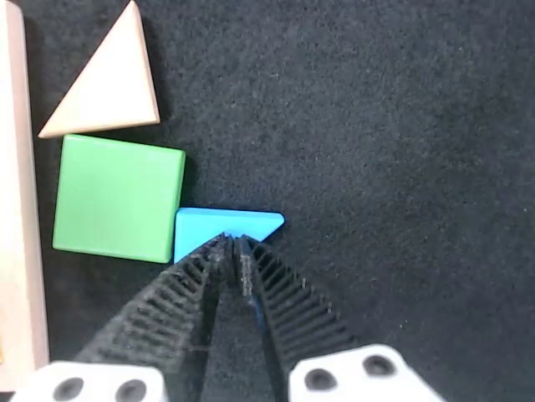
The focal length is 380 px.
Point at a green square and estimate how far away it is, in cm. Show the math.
Pixel: (119, 188)
Endpoints: (58, 191), (177, 206)
Span in pixels = √((177 − 58)² + (206 − 191)²) = 120 px
Physical span ≈ 3.7 cm
Depth = focal length × physical span ÷ span in pixels = 380 × 3.7 ÷ 120 = 11.7 cm
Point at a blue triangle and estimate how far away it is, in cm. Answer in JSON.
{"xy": [197, 225], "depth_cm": 12.2}
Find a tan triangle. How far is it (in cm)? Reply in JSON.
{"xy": [112, 95], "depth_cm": 11.8}
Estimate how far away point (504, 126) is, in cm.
13.3
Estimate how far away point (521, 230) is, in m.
0.137
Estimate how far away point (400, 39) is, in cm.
12.8
